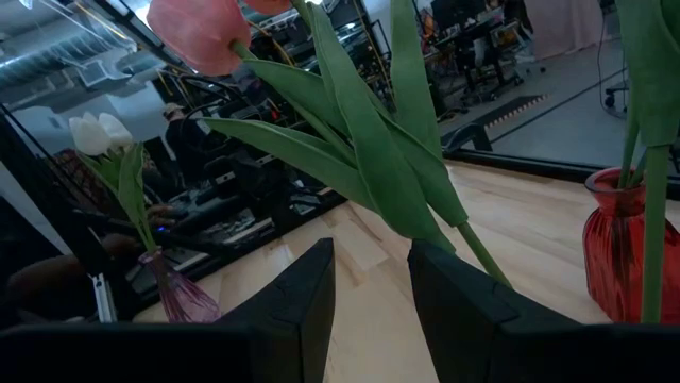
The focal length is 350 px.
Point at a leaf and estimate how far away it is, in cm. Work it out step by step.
Position in the image: (291, 145)
Opposite edges: (289, 163), (304, 133)
Size in the image = √((304 − 289)² + (163 − 133)²) = 34 px
Physical size ≈ 1.3 cm
Distance = focal length × physical size ÷ size in the image = 350 × 1.3 ÷ 34 = 13.4 cm
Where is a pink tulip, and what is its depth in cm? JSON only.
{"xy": [197, 26], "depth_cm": 14.2}
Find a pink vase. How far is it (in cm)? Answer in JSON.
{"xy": [189, 306], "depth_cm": 48.4}
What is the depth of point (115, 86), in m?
4.566
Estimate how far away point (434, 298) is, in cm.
8.5
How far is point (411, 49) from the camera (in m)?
0.125
